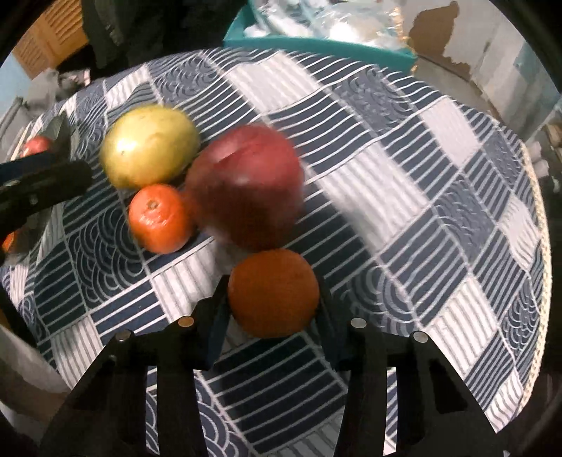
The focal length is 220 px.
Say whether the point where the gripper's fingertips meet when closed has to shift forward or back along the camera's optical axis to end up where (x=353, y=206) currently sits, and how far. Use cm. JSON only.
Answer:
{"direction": "forward", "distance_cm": 2.5}

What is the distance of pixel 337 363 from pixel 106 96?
1.269 feet

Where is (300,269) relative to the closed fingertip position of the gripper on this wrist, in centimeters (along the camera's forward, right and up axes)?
(-3.2, 1.2, 1.7)

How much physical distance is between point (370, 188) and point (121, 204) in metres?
0.207

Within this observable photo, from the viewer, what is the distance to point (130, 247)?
0.145 m

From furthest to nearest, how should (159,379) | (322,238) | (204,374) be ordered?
(322,238) > (204,374) > (159,379)

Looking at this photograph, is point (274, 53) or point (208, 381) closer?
point (208, 381)

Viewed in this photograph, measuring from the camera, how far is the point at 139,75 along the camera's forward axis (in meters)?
0.204

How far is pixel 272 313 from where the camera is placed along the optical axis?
8.7 centimetres

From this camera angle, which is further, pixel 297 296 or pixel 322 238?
pixel 322 238

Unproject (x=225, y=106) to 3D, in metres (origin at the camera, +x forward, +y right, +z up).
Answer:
(0.179, -0.044, 0.114)

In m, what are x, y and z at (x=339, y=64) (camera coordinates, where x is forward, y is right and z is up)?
(0.177, 0.072, 0.175)

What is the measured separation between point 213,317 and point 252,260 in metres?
0.033

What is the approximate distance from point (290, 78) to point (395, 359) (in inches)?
9.22

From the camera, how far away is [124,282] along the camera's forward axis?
5.36 inches

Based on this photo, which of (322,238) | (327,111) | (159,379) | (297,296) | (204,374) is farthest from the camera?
(327,111)

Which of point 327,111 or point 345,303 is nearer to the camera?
point 345,303

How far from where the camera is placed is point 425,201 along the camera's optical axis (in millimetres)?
150

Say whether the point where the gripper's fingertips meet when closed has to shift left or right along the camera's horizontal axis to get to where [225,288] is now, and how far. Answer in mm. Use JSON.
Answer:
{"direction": "left", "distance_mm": 24}

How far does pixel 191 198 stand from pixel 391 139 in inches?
6.88

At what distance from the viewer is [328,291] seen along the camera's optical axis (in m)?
0.099

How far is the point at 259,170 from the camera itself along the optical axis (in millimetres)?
100

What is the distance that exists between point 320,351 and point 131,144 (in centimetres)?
17.7

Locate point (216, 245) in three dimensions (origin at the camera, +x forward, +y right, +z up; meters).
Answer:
(0.148, -0.039, -0.013)

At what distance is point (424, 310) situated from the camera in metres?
0.123

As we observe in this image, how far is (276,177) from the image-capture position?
0.330 ft

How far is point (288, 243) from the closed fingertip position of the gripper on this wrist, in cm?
3.4
